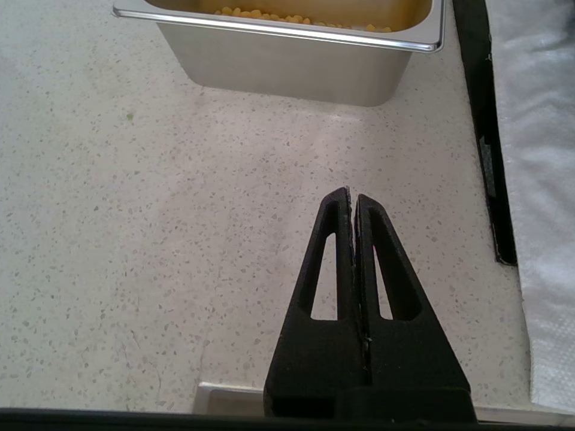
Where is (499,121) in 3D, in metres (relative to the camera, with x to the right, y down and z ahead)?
(0.183, -0.081, 0.323)

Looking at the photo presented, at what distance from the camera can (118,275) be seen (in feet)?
0.920

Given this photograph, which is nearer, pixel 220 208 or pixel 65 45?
pixel 220 208

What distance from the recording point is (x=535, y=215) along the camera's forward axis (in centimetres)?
27.6

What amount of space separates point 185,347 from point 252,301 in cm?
5.2

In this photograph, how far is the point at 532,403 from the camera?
0.740 ft

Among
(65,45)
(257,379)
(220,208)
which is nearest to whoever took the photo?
(257,379)

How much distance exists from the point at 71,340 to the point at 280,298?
142 mm

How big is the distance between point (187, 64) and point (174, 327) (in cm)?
21.3

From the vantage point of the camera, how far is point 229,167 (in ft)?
1.037

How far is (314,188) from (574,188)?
20.1 cm

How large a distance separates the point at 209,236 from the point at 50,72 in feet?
0.801

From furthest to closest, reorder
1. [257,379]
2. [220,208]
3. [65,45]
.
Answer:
[65,45] > [220,208] > [257,379]

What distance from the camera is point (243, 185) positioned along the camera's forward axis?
1.009 feet

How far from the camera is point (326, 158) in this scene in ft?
1.035

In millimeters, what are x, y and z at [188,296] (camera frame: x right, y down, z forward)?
(-68, 56, 270)

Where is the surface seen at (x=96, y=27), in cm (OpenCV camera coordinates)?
(-19.4, -19.2, 40.7)

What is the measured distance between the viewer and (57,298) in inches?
10.93

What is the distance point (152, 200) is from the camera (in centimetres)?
30.6

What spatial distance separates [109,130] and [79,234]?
9.9cm

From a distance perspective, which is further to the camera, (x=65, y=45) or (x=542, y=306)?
(x=65, y=45)

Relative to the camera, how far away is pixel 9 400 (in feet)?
0.826
